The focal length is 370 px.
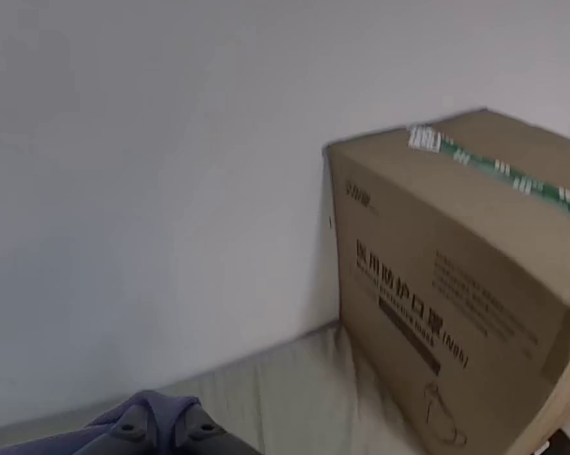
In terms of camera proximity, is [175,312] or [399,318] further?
[175,312]

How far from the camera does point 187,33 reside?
59.3 centimetres

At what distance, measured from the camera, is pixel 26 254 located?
609 millimetres

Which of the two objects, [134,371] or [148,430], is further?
[134,371]

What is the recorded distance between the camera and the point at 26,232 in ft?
1.945

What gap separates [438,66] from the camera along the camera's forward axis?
2.758 feet

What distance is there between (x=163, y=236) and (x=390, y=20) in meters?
0.699

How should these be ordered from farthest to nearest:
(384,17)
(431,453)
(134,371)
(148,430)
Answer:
(134,371) → (384,17) → (431,453) → (148,430)

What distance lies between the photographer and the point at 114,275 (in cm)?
71.4

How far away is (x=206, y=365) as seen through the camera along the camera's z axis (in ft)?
3.029

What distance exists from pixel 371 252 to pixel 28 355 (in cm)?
83.2

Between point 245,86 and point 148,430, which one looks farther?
point 245,86

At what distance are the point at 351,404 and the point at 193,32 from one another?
844 mm

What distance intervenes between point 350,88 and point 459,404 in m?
0.645

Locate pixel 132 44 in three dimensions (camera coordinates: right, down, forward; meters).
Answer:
(-0.243, -0.331, 0.558)

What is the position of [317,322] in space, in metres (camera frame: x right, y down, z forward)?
(0.099, 0.263, 1.025)

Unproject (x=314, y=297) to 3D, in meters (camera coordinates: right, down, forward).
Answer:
(0.084, 0.184, 0.982)

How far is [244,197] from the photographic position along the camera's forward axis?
776mm

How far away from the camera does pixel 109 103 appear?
582 mm

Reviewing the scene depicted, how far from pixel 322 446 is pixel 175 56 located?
2.728 ft

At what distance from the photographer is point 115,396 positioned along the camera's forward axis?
845mm

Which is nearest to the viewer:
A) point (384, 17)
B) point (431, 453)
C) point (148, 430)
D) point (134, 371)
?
point (148, 430)

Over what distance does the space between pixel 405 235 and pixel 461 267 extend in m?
0.139
